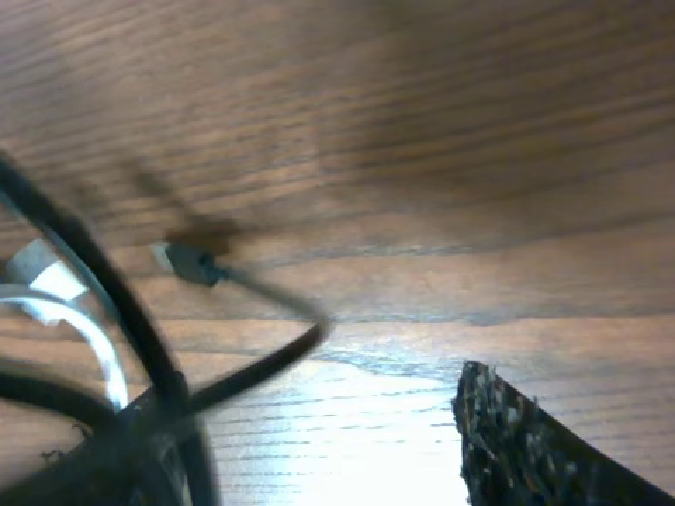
1. Estimate the distance from the camera to point (x=225, y=73). Answer in centimetres. Just the number.
17.9
2. I need the actual distance from point (x=232, y=458) to point (x=113, y=124), not the on-screen one. Answer in centimetres. Just the number.
15.1
3. Find the distance between point (x=113, y=124) and the camera. Answer in centimetres. Just the number.
19.2
